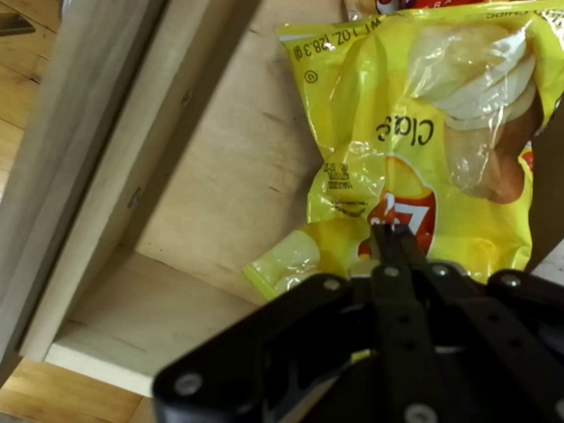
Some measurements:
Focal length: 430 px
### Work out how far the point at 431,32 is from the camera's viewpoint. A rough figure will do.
around 0.15 meters

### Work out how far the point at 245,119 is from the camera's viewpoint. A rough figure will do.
around 0.25 meters

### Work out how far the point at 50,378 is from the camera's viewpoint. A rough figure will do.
around 1.39 meters

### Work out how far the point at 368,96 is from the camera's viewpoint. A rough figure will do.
around 0.16 meters

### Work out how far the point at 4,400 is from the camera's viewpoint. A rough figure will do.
around 1.43 meters

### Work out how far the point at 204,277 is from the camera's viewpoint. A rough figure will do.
around 0.31 meters

